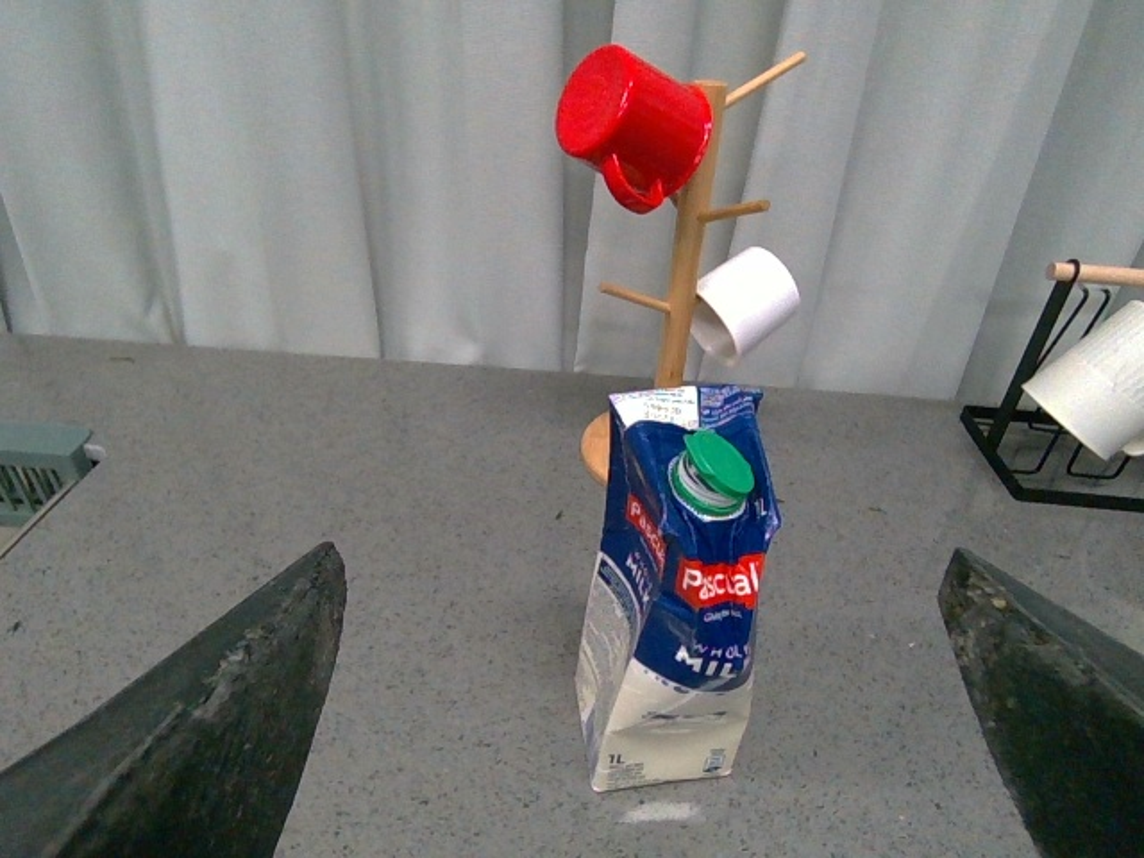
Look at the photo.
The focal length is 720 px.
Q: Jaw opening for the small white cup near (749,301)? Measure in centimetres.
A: Somewhere near 8.5 cm.
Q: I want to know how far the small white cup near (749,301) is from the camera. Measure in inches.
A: Its depth is about 20.3 in.
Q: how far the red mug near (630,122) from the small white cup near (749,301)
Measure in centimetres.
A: Around 17.2 cm.
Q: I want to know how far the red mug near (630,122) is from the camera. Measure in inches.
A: I'd estimate 15.6 in.
